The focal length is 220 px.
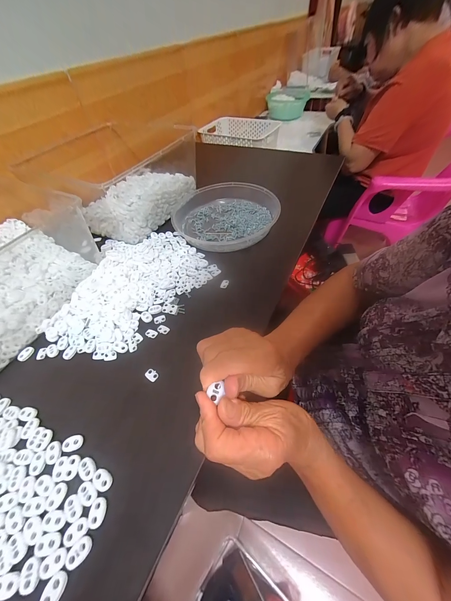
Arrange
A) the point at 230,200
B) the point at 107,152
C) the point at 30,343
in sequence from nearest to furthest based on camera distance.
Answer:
the point at 30,343
the point at 230,200
the point at 107,152

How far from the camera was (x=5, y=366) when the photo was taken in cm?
32.5

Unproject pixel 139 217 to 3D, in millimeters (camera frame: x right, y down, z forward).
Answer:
(-179, -175, 457)

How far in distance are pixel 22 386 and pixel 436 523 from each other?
48.5cm

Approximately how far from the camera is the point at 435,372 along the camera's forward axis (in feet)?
0.633

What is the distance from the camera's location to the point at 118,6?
0.624 meters

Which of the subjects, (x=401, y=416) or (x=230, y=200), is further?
(x=230, y=200)

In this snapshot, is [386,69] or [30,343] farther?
[386,69]

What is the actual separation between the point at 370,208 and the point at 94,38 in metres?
1.264

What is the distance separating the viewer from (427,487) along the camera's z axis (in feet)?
0.624

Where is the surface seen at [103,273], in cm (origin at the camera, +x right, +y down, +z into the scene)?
(-22.0, -5.0, 39.4)

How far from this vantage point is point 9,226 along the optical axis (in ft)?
1.523

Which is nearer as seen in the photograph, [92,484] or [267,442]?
[267,442]

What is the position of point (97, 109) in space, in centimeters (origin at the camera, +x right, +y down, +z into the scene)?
(-34.5, -51.3, 58.6)

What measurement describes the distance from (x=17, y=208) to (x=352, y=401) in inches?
29.23

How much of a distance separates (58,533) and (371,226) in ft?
4.257

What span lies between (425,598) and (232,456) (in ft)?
0.691

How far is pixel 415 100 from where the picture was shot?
2.437ft

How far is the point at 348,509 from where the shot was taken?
0.198 m

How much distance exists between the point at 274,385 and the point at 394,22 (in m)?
1.238

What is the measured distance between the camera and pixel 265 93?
63.74 inches

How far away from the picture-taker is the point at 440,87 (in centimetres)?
72.9

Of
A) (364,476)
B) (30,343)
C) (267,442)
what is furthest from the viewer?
(30,343)
